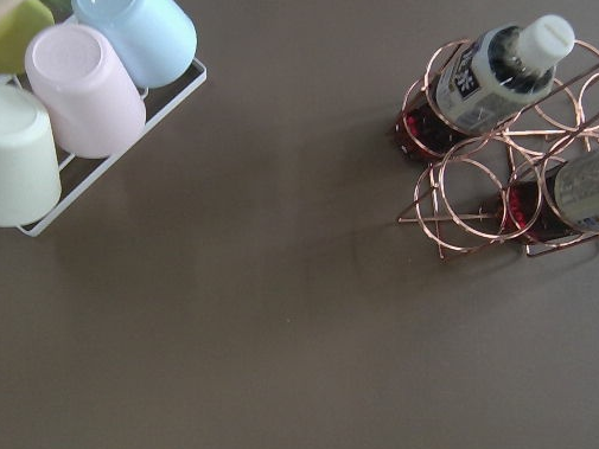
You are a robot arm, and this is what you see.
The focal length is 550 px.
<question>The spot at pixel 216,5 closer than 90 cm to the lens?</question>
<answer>Yes.</answer>
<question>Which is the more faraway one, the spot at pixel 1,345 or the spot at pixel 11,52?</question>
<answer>spot at pixel 1,345</answer>
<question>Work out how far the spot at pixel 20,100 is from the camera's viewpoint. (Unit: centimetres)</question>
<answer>32.8</answer>
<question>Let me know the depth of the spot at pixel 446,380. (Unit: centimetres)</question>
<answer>52.7</answer>
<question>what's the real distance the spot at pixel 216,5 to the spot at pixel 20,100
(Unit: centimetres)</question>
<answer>32.7</answer>
